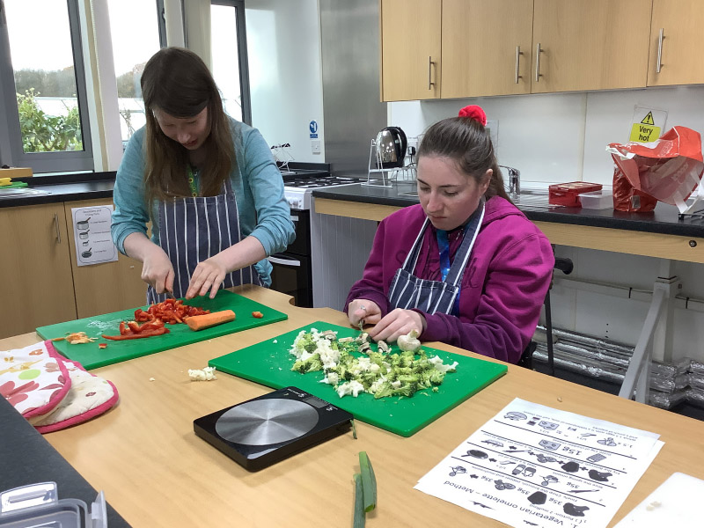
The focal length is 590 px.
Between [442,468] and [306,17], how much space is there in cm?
388

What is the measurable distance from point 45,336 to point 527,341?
1148 mm

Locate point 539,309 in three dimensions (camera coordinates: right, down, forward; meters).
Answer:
(0.45, 0.11, 1.41)

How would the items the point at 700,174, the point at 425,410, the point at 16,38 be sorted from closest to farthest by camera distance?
1. the point at 425,410
2. the point at 700,174
3. the point at 16,38

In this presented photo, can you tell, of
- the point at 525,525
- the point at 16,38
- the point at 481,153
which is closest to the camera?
the point at 525,525

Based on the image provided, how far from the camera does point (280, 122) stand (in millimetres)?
4504

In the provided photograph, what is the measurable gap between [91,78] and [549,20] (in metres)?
2.79

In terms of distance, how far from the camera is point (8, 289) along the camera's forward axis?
115 inches

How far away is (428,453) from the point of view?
85 cm

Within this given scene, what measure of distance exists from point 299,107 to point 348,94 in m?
0.56

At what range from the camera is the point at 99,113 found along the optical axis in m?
3.78

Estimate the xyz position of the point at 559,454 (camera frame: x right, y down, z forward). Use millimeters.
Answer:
(294, 270, 831)

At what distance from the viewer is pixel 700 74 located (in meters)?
2.15

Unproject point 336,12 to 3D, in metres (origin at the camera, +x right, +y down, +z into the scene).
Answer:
(-0.10, -1.66, 3.86)

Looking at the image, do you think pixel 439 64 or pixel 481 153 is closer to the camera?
pixel 481 153

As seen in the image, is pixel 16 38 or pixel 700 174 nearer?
pixel 700 174

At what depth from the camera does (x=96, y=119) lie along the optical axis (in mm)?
3805

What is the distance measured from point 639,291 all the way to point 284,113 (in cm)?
281

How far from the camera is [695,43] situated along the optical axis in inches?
84.5

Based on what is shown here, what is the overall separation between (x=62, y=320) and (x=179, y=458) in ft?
8.55

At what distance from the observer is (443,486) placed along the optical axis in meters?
0.77

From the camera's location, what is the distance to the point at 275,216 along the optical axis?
175cm

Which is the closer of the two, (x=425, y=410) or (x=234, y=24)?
(x=425, y=410)
